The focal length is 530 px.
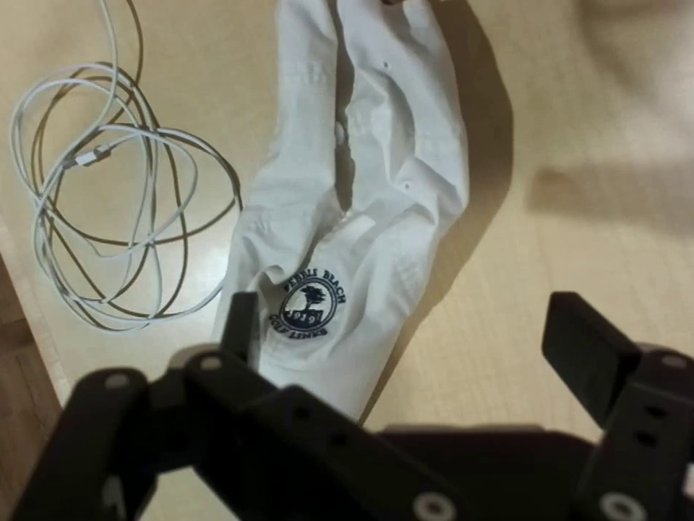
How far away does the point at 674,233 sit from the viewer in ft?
0.973

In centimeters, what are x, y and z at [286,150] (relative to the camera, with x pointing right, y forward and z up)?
(-3.4, 29.5, 6.1)

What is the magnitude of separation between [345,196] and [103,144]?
0.585 ft

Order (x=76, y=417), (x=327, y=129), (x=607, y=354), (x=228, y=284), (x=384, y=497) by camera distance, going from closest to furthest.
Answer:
(x=384, y=497) < (x=76, y=417) < (x=607, y=354) < (x=327, y=129) < (x=228, y=284)

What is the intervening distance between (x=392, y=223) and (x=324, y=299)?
63 mm

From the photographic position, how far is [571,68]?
0.297 meters

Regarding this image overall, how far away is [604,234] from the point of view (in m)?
0.304

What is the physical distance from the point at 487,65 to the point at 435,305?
14.1 centimetres

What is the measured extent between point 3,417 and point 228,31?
1558 millimetres

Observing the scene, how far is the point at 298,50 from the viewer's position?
0.278 meters

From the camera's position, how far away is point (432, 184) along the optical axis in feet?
0.873

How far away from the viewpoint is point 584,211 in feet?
0.999

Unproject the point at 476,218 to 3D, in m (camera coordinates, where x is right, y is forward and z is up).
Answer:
(0.075, 0.317, 0.024)

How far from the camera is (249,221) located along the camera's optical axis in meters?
0.319

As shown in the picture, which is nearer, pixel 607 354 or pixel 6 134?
pixel 607 354

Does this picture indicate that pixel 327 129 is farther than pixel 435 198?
Yes

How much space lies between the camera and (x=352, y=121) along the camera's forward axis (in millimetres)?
292

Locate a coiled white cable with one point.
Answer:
[50, 253]
